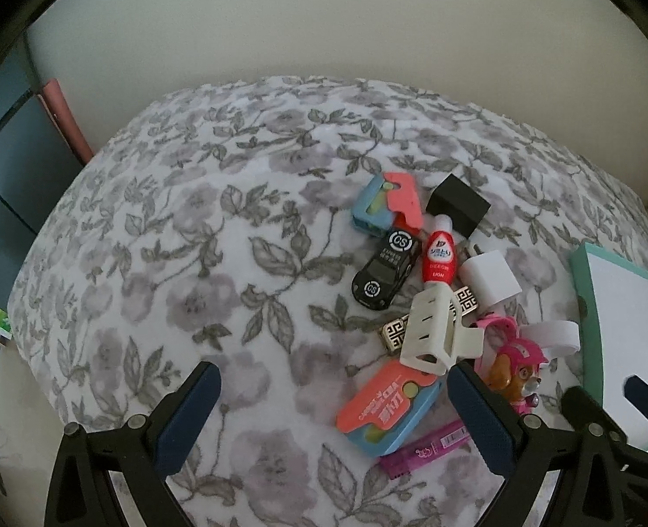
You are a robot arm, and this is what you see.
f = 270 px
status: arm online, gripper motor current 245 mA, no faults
(1) Is the distance from the camera to the pink dog toy at <515, 372> greater than the distance to the red bottle at <439, 258>?
Solution: Nope.
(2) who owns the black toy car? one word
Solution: Unknown
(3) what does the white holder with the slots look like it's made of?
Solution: Plastic, by the look of it
(4) Depth check: which is nearer the camera, the purple tube at <425, 453> or the black toy car at <384, 271>?
Solution: Looks like the purple tube.
(5) What depth does the camera see the spot at <491, 278> at? [cm]
Solution: 17.3 centimeters from the camera.
(6) How far does the floral cloth at <181, 249> lie from the point of view of this shot? [cm]
Solution: 24.0 centimeters or so.
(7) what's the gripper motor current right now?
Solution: The gripper motor current is 245 mA.
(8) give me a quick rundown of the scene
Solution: A surface covered with a grey and white floral cloth has a cluster of small items on it, including a black toy car, a red bottle and a pink and brown toy figure. A board with a green edge sits at the right. Dark gripper fingers show along the bottom of the frame.
